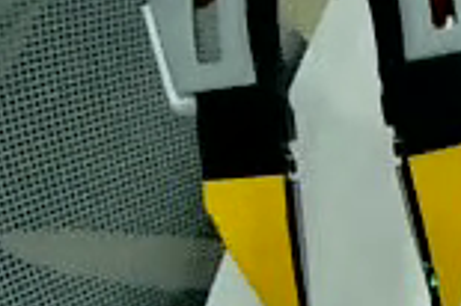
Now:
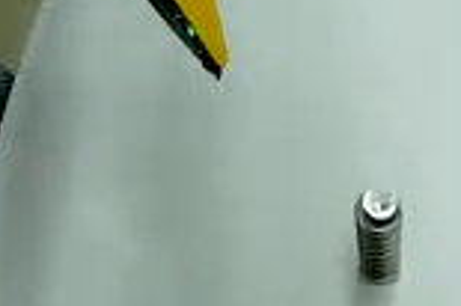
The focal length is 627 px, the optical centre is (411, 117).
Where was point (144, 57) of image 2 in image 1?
hidden
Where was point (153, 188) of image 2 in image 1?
hidden
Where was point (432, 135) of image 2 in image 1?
out of view
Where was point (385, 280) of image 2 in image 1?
out of view
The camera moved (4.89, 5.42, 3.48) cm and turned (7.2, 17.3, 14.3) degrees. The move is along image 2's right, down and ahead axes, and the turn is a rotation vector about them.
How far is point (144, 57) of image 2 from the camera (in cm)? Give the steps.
In image 1: hidden, so can't triangulate
Depth by eye ≈ 30.8 cm
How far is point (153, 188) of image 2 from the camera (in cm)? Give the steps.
In image 1: hidden, so can't triangulate
Depth by eye ≈ 26.5 cm
